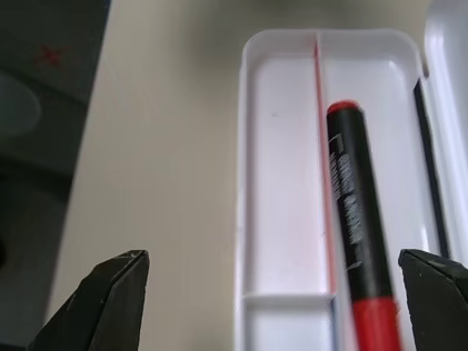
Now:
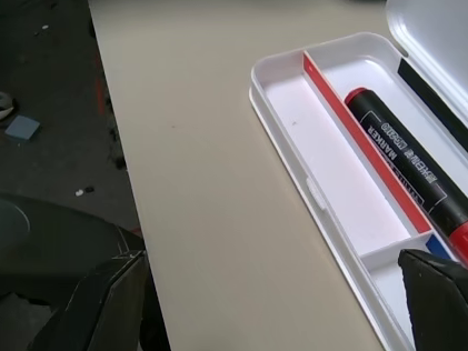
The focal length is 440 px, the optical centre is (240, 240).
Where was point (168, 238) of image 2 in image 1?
[90, 202]
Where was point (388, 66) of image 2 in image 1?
[409, 77]
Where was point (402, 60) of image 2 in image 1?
[419, 81]
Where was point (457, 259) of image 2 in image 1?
[354, 329]
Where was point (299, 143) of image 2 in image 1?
[263, 142]
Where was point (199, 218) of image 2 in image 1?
[128, 191]
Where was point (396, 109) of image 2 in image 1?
[387, 135]
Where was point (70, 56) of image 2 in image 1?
out of view
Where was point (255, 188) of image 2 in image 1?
[196, 177]
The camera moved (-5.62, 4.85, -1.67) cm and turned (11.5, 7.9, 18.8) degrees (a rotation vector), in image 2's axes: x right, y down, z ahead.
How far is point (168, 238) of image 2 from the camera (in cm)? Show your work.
Same point in image 1: (90, 202)
Lens distortion: small
Without the rotation = (90, 202) rotated by (-11.5, -7.9, -18.8) degrees = (27, 354)
Parallax in x = 27 - 168 = -141 px
Pixels from centre = 27 - 240 = -213 px
Depth = (focal length * move right - pixels from centre * move ahead) / parallax = (440 * (-5.62) - (-213) * (-1.67)) / (-141) = (-2472.8 - 355.71) / (-141) = -2828.51 / (-141) = 20.1 cm
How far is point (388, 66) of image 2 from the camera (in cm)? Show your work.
Same point in image 1: (409, 77)
Lens distortion: small
Without the rotation = (409, 77) rotated by (-11.5, -7.9, -18.8) degrees = (294, 143)
Parallax in x = 294 - 388 = -94 px
Pixels from centre = 294 - 240 = 54 px
Depth = (focal length * move right - pixels from centre * move ahead) / parallax = (440 * (-5.62) - 54 * (-1.67)) / (-94) = (-2472.8 - (-90.18)) / (-94) = -2382.62 / (-94) = 25.3 cm
